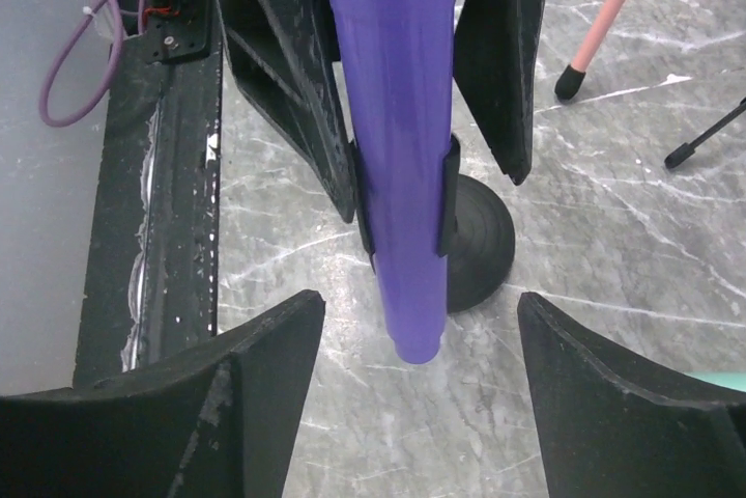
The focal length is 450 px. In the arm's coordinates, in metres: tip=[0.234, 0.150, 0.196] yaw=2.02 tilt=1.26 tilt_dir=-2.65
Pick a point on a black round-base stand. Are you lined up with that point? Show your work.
Black round-base stand: pixel (482, 246)
Spot straight below the gripper: (458, 371)
Gap right in the picture ≈ 0.020 m
Gap up in the picture ≈ 0.090 m
Picture right, in the arm's axes = (cos(yaw), sin(yaw)) = (cos(2.02), sin(2.02)) = (-0.434, 0.901)
Picture up, in the arm's axes = (-sin(yaw), cos(yaw)) = (-0.901, -0.434)
Move = gap right · picture right + gap up · picture up = 0.020 · (-0.434, 0.901) + 0.090 · (-0.901, -0.434) = (-0.090, -0.021) m
Target = tip + move = (0.234, 0.150) + (-0.090, -0.021) = (0.144, 0.129) m
Distance to move = √((-0.090)² + (-0.021)²) = 0.092 m
Lined up (within 0.02 m)? 0.092 ≥ 0.02, so no
